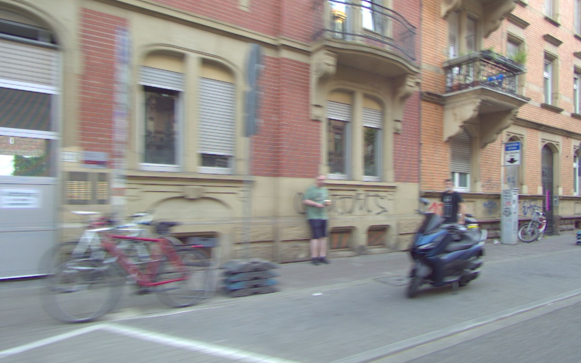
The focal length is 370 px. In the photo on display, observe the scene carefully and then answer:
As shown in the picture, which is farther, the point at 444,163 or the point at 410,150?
the point at 444,163

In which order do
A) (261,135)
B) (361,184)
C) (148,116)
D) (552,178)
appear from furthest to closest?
(552,178)
(148,116)
(361,184)
(261,135)

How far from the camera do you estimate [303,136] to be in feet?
26.6

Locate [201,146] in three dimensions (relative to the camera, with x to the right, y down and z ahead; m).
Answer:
(-1.71, -0.64, 7.06)

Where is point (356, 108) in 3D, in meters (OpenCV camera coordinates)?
(1.58, -1.68, 9.08)

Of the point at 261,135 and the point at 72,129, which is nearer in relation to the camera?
the point at 72,129

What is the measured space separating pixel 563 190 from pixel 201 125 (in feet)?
52.8

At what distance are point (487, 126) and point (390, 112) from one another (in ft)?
13.7

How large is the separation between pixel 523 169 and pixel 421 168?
243 inches

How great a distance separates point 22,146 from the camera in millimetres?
5544

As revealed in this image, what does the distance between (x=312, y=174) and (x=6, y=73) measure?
5.60m

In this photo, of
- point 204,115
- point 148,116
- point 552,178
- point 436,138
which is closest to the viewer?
point 204,115

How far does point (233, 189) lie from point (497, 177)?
385 inches

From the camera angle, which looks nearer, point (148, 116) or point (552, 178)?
point (148, 116)

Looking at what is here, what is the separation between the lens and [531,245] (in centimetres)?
1114

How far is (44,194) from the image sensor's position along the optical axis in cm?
565

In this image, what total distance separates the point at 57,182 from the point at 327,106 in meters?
5.68

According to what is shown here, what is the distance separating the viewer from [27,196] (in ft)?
18.0

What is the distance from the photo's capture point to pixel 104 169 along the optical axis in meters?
5.93

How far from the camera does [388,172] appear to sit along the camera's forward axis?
380 inches

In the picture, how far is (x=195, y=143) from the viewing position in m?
6.90

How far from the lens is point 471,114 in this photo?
10409 millimetres

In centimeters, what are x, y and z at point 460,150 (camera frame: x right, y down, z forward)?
(536, -92, 1196)
